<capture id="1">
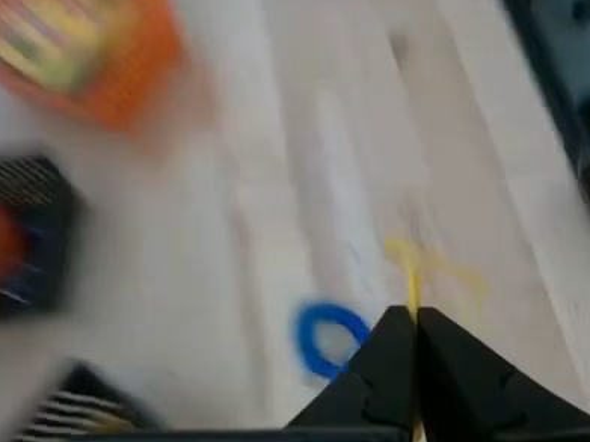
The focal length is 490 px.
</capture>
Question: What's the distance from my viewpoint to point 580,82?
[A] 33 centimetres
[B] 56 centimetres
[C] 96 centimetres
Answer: A

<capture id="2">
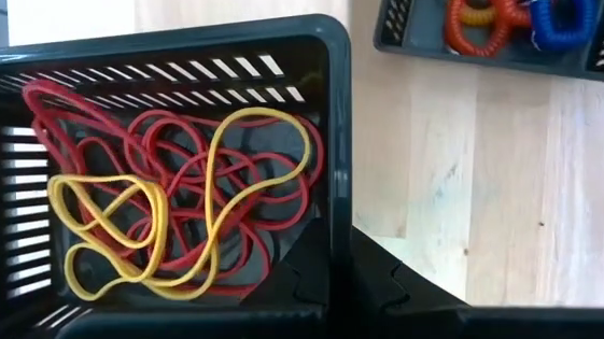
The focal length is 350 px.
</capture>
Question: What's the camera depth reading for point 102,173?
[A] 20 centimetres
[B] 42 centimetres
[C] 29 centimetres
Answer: A

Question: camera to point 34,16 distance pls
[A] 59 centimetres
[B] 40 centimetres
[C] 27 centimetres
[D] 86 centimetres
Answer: B

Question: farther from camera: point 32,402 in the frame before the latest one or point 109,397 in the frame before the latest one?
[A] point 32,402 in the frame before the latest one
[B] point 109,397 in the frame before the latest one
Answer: A

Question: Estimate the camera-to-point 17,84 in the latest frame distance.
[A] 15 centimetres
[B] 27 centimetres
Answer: A

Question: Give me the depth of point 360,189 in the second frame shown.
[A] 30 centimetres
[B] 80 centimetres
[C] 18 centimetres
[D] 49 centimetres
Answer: A

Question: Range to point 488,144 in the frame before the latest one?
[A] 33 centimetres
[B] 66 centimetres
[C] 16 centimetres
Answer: A

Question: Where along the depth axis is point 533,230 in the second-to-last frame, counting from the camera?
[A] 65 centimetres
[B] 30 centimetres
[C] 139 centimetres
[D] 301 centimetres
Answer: B

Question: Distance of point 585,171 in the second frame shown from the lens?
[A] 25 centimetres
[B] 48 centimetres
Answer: A

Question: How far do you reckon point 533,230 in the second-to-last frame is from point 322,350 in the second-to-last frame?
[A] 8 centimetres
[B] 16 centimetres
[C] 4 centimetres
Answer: B

